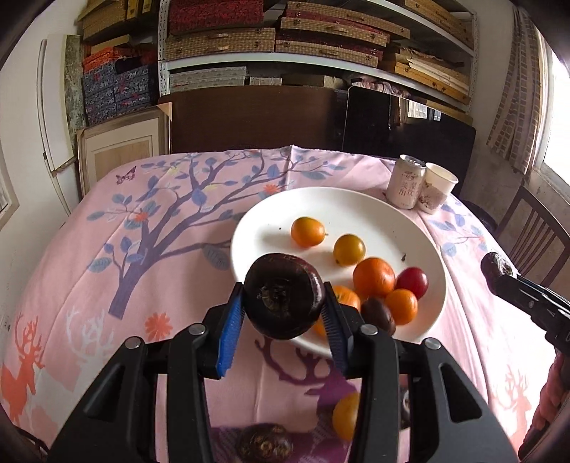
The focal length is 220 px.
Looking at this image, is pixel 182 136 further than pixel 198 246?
Yes

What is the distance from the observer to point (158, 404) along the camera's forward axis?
12.1 cm

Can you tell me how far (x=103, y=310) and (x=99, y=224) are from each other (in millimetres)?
181

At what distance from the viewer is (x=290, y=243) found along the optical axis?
0.901ft

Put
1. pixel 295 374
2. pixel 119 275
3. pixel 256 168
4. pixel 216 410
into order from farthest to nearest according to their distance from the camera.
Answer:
pixel 256 168
pixel 119 275
pixel 295 374
pixel 216 410

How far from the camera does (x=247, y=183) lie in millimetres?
390

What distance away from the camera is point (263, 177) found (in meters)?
0.40

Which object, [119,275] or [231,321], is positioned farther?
[119,275]

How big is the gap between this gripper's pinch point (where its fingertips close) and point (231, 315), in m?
0.05

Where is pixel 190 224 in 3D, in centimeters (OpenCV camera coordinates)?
(-13.2, -1.5, 29.4)

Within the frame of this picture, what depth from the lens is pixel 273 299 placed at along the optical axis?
0.10 m

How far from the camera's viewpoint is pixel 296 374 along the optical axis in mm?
160

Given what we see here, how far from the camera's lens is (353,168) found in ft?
1.54

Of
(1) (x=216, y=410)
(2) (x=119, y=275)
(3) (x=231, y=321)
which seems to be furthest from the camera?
(2) (x=119, y=275)

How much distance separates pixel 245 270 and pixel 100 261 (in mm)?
217

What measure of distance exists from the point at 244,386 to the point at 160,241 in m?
0.21

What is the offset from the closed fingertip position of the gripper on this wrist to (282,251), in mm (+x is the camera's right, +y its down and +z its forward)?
(1, -14, 132)

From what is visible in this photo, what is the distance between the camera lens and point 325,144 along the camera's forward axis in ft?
3.42

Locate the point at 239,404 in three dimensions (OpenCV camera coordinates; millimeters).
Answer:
(-34, 138, 136)

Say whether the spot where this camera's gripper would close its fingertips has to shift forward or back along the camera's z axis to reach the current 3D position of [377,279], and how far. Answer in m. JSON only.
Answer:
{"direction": "forward", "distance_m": 0.061}

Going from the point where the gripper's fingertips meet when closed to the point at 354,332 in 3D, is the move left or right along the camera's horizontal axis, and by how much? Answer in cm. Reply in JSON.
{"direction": "right", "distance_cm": 2.9}

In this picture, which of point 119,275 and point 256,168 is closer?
point 119,275

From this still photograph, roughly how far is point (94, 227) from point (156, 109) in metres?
0.85

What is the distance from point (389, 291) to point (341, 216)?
154mm

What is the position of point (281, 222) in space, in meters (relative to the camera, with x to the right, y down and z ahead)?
(-0.001, -0.016, 0.297)

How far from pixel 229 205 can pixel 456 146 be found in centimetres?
143.9

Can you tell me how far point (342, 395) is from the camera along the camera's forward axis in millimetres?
144
